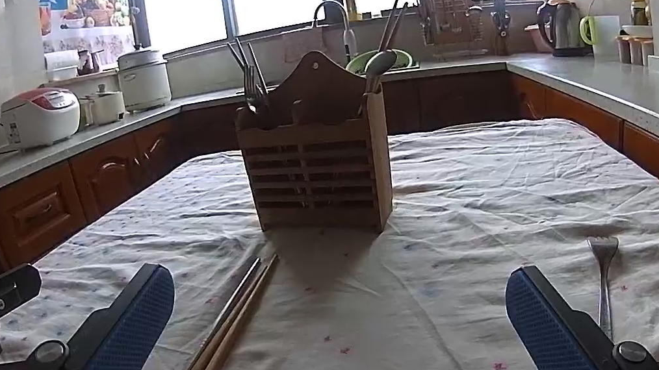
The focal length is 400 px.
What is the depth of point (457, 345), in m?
0.222
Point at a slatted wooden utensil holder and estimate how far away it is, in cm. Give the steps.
Position in the image: (318, 167)
Opposite edges: (313, 226), (316, 51)
Size in the image = √((316 - 313)² + (226 - 51)²) = 175 px
True size ≈ 19.3 cm
Distance = focal length × true size / size in the image = 400 × 19.3 / 175 = 44.1 cm
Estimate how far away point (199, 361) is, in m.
0.233
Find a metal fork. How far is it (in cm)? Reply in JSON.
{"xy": [603, 277], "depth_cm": 24.2}
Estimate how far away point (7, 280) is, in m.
0.142
